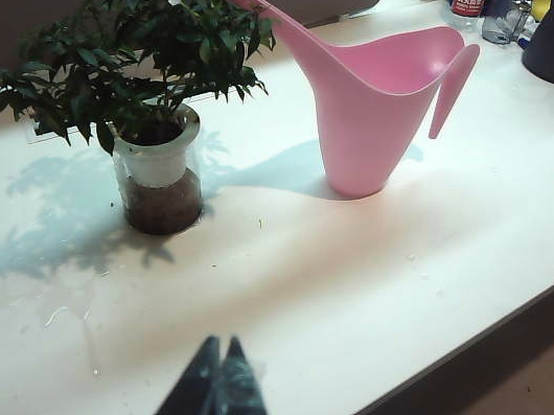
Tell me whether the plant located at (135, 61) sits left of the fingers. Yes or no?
yes

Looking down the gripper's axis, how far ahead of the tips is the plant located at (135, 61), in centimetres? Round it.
I'd say 37 cm.

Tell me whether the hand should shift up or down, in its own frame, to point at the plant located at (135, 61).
It's down.

